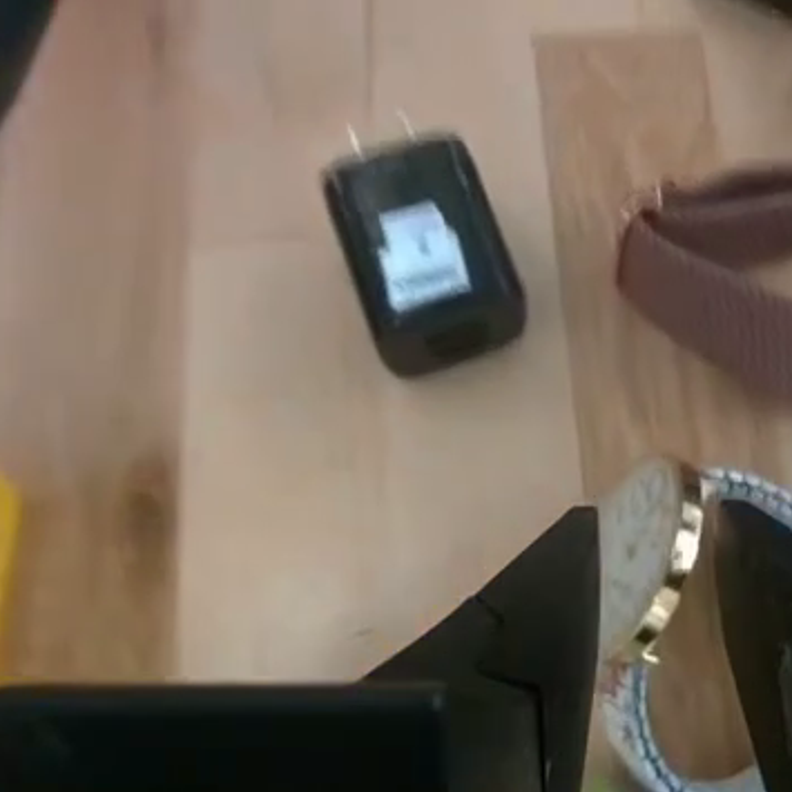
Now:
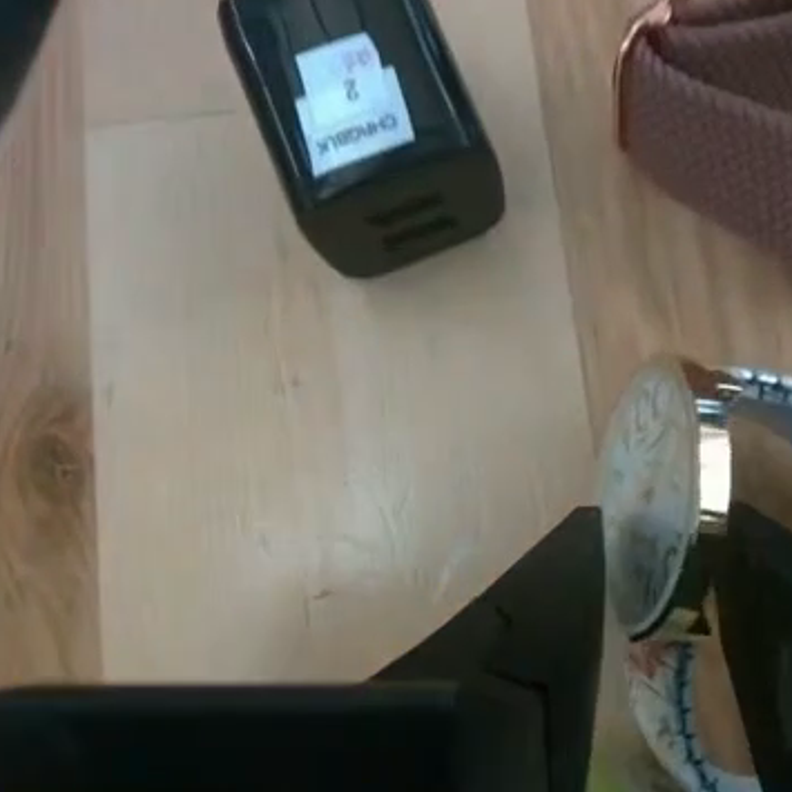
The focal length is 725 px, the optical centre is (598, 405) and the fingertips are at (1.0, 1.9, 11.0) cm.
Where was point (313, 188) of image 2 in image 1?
[390, 318]
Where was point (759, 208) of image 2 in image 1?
[723, 342]
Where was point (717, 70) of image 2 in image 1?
[694, 237]
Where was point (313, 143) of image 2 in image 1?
[392, 284]
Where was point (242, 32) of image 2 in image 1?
[341, 200]
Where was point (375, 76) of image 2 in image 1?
[442, 239]
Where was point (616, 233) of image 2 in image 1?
[611, 351]
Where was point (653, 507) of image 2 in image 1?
[634, 562]
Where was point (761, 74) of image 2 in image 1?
[727, 241]
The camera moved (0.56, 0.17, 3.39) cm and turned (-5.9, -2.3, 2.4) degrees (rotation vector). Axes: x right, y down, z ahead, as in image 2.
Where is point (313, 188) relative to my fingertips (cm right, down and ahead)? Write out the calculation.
Match in image 1: (390, 318)
Lens distortion: small
With the camera's turn undone = (390, 318) rotated by (5.9, 2.3, -2.4) degrees = (413, 251)
Disparity in x = 413 - 313 = 100 px
Pixels from centre = 413 - 598 = -185 px
Depth = (focal length × move right - pixels from centre × move ahead) / disparity = (725 × 0.56 - (-185) × 3.39) / 100 = (406 - (-627.15)) / 100 = 1033.15 / 100 = 10.3 cm
Right of the camera = (x - centre x) × depth / focal length = (313 - 598) × 10.3 / 725 = -4.0 cm
Down from the camera = (y - centre y) × depth / focal length = (188 - 405) × 10.3 / 725 = -3.1 cm
From the fingertips = (right, down, depth) - fingertips = (-4.0, -3.1, 10.3) - (1.0, 1.9, 11.0) = (-5.0, -5.0, -0.7) cm
Would closing now pinch that exact spot? no
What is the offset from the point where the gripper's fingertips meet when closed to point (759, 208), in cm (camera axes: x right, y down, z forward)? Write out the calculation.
Match in image 1: (723, 342)
Lens distortion: small
With the camera's turn undone = (723, 342) rotated by (5.9, 2.3, -2.4) degrees = (751, 259)
Disparity in y = 259 - 208 = 51 px
Pixels from centre = 259 - 405 = -146 px
Depth = (focal length × move down - pixels from centre × move ahead) / disparity = (725 × 0.17 - (-146) × 3.39) / 51 = (123.25 - (-494.94)) / 51 = 618.19 / 51 = 12.1 cm
Right of the camera = (x - centre x) × depth / focal length = (759 - 598) × 12.1 / 725 = 2.7 cm
Down from the camera = (y - centre y) × depth / focal length = (208 - 405) × 12.1 / 725 = -3.3 cm
From the fingertips = (right, down, depth) - fingertips = (2.7, -3.3, 12.1) - (1.0, 1.9, 11.0) = (1.7, -5.2, 1.1) cm
Would closing now pinch that exact spot? no
